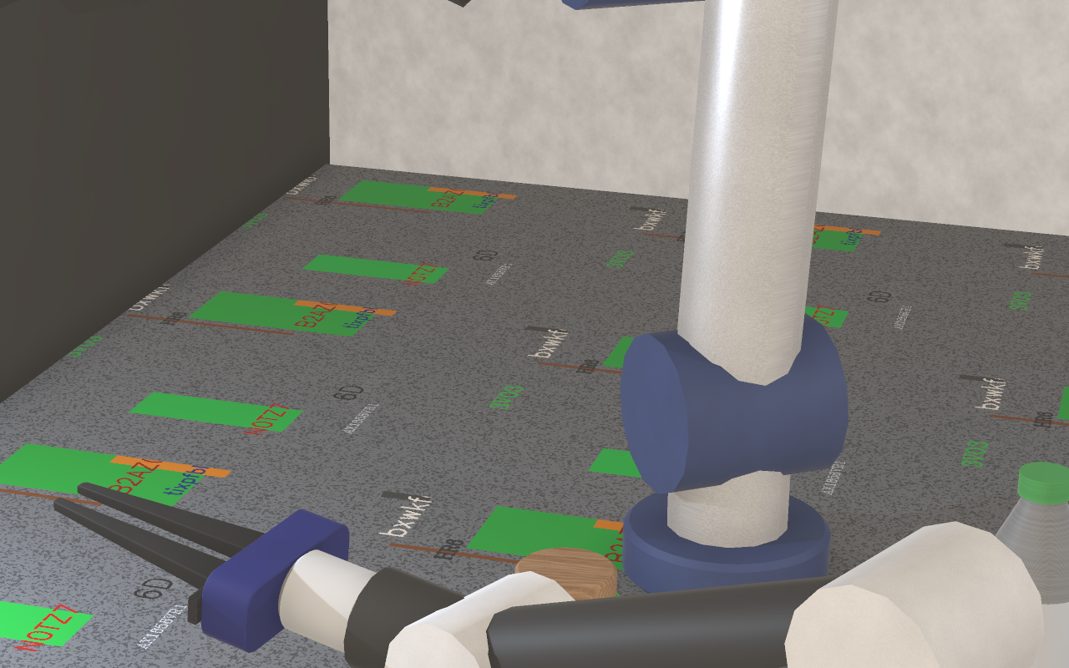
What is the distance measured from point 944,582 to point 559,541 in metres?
0.718

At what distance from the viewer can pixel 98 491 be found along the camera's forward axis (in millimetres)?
1310

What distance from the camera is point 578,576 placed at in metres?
1.353

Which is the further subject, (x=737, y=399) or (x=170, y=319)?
(x=170, y=319)

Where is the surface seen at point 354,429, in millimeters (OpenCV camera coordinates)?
(-137, 73, 1818)

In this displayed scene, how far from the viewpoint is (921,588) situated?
3.037 feet

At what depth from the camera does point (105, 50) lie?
6.455 feet

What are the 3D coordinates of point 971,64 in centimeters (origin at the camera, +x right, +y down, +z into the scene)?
(73.2, -45.1, 400.4)

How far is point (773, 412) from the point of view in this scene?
151.1 centimetres

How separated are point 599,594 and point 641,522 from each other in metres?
0.243

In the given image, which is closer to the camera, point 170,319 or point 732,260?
point 732,260

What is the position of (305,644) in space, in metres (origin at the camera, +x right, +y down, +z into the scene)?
(-0.143, 0.193, 1.489)

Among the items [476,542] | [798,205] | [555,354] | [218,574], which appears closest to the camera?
[218,574]

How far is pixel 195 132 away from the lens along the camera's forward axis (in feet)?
7.093

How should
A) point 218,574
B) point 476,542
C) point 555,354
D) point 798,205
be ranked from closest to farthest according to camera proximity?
1. point 218,574
2. point 798,205
3. point 476,542
4. point 555,354

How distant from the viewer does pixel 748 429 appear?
1.506 metres

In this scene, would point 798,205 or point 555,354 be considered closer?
point 798,205

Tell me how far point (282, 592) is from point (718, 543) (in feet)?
1.335

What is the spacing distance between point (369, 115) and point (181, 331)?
2.918 meters

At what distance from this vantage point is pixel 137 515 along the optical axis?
129.9 centimetres

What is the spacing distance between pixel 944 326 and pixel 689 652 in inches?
42.32

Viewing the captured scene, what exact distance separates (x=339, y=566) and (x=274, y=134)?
1174 millimetres

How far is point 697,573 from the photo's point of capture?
60.14 inches
